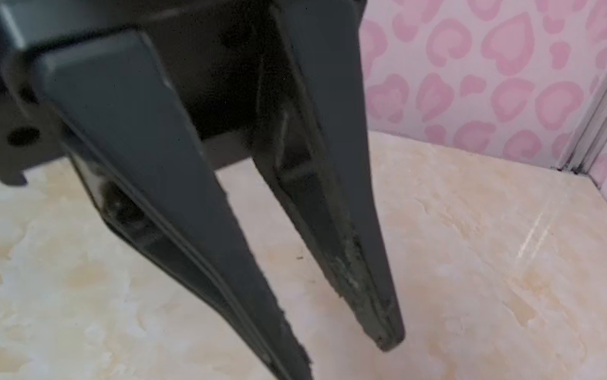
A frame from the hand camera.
estimated depth of point column 531, row 106 - 28.1 inches
camera proximity point column 557, row 155 vs point column 71, row 137 - point column 71, row 137
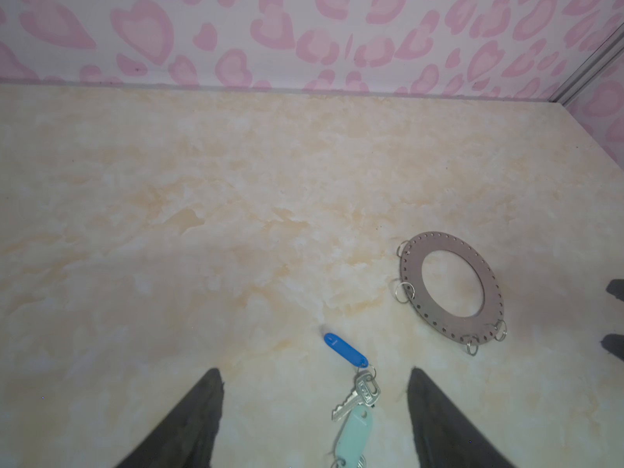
estimated depth of point column 615, row 48 - 21.9 inches
camera proximity point column 336, row 335 vs point column 587, row 91 - point column 336, row 335
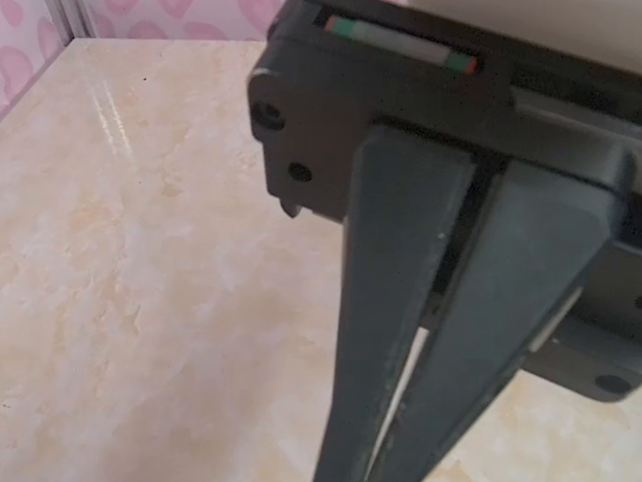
estimated depth of point column 92, row 284 - 19.1 inches
camera proximity point column 532, row 307 vs point column 172, row 130 - point column 532, row 307
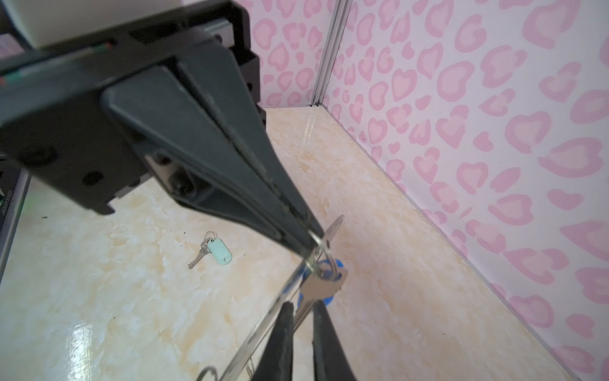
estimated depth of point column 108, row 110 - 2.5 inches
camera proximity point column 192, row 120 vs point column 389, row 26 - point column 192, row 120
